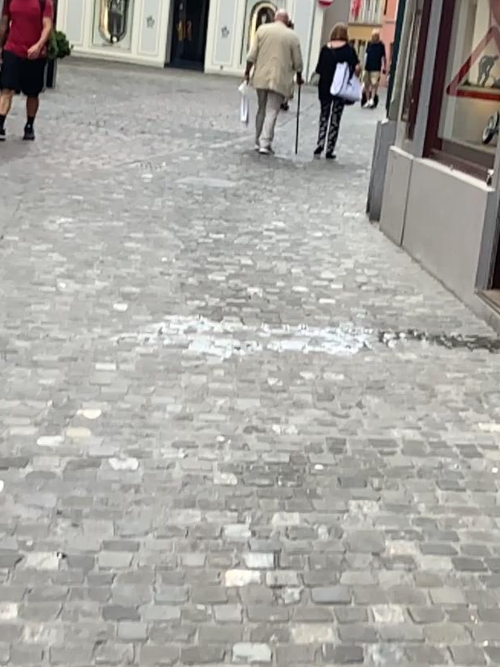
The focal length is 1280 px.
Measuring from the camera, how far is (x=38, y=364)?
504 centimetres

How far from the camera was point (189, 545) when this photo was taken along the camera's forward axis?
3505 mm

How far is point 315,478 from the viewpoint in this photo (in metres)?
4.08

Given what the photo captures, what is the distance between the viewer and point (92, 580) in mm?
3245

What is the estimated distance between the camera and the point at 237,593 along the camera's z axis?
323 cm
